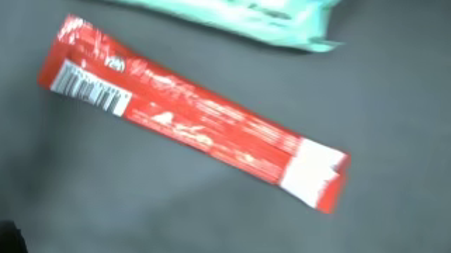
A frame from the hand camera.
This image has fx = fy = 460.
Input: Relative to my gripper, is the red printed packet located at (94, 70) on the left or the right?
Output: My answer: left.
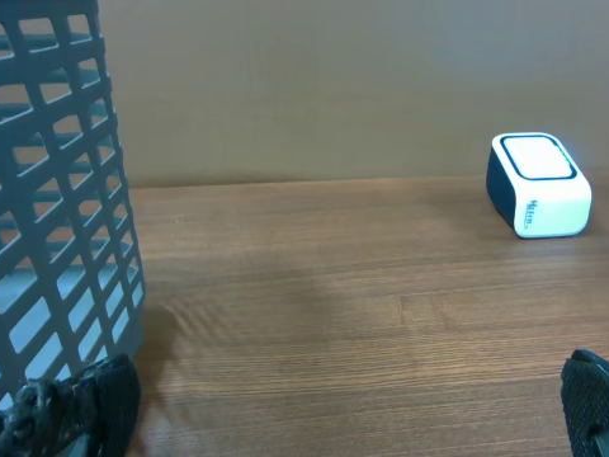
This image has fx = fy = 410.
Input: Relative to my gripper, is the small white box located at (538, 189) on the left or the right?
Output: My answer: right.
